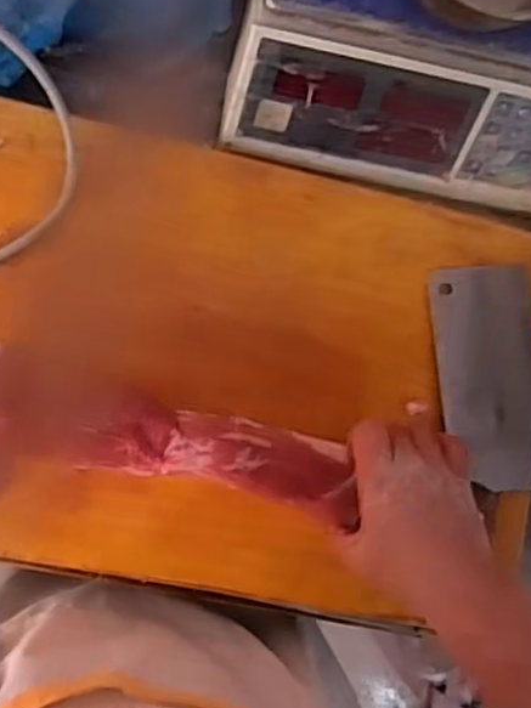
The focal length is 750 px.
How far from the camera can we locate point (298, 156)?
0.65m

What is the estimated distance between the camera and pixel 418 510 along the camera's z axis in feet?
1.68

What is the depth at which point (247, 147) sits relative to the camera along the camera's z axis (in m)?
0.64

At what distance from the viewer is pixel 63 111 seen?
0.57 metres

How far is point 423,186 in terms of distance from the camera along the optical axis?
682 mm

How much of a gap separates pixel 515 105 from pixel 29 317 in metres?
0.43

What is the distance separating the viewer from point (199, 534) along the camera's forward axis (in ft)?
1.99

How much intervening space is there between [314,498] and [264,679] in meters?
0.16

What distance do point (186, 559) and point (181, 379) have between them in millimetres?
151

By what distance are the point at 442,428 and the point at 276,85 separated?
31.3cm

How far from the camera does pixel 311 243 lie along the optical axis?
63.7 cm

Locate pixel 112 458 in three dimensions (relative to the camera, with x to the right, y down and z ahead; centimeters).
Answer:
(-11.5, 7.8, 54.1)

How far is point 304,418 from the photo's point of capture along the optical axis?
646 mm

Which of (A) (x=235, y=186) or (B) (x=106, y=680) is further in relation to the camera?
(A) (x=235, y=186)

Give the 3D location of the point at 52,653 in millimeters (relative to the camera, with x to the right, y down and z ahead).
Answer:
(-154, 217, 512)

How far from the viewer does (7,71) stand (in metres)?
0.57

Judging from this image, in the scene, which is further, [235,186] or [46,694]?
[235,186]

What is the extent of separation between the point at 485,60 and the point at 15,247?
394 millimetres

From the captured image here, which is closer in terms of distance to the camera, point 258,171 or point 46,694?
point 46,694

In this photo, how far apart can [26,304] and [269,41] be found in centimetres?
27.5

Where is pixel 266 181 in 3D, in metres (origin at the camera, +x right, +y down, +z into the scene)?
(-0.002, -0.140, 0.626)
